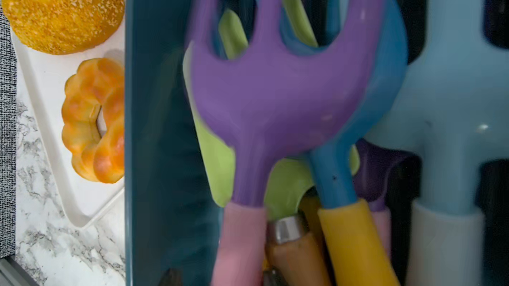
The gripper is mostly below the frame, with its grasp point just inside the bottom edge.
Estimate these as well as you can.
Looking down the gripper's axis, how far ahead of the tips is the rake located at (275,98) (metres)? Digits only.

0.015

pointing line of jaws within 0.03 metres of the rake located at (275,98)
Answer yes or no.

No.

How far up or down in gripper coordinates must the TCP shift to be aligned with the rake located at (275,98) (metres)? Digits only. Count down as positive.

-0.066

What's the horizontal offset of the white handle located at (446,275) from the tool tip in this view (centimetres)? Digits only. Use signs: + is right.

+7.3

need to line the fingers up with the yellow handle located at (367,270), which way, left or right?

right

